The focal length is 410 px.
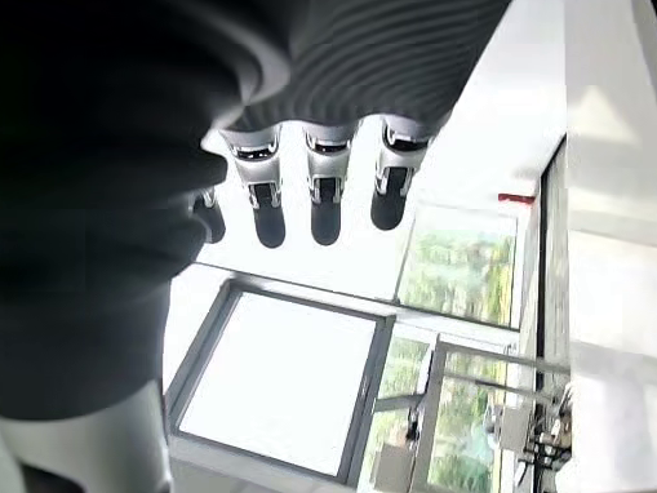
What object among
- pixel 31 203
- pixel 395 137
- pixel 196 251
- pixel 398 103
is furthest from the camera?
pixel 395 137

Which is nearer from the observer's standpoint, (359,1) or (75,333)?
(75,333)

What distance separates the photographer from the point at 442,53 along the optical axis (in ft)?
0.29

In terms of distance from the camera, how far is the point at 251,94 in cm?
6.9

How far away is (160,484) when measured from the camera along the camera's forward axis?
0.234 ft

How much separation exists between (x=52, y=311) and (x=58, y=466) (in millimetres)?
27

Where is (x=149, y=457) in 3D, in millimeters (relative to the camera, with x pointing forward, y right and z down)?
(66, -31, 36)

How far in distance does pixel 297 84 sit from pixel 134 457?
78 millimetres

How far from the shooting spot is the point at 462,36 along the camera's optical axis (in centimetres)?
8.8

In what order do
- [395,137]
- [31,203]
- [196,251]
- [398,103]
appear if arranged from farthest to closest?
[395,137]
[398,103]
[196,251]
[31,203]

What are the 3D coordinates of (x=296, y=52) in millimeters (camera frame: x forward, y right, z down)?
(74, -6, -33)

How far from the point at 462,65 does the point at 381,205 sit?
0.09m

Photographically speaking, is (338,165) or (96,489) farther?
(338,165)

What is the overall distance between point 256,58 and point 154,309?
40 mm

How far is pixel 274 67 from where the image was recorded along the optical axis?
0.07 meters

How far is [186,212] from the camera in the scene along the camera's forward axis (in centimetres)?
6.2

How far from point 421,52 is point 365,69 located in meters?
0.01

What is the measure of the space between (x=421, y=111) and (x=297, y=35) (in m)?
0.04

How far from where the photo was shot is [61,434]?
0.06 m

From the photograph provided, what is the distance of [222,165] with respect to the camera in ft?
0.23

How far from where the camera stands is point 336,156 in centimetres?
14.6

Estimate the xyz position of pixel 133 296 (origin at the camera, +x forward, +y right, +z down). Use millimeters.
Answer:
(55, -27, 7)

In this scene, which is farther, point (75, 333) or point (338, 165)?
point (338, 165)
